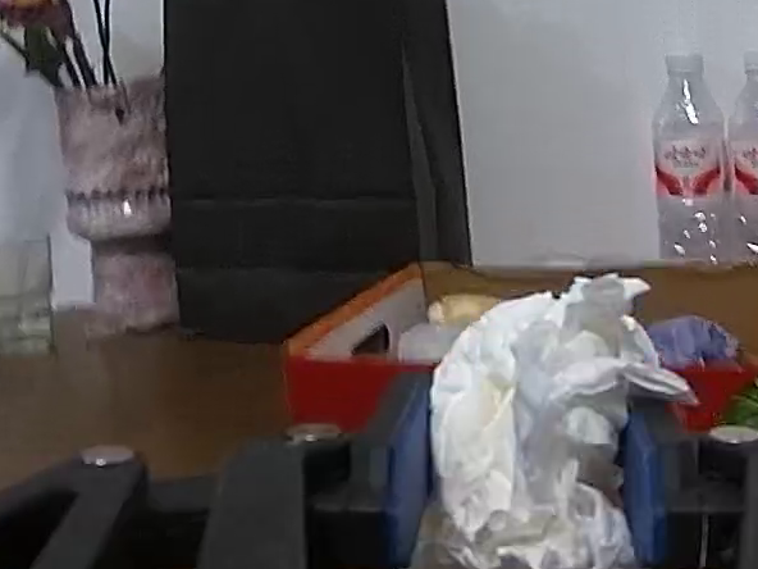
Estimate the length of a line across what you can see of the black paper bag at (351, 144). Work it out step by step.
Physical size ≈ 26.6 cm
Edges: (172, 164), (460, 133)
Size in the image = sqrt((460 - 172)^2 + (164 - 133)^2) = 290 px
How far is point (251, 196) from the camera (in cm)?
81.5
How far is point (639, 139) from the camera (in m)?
0.841
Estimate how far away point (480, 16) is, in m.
0.863
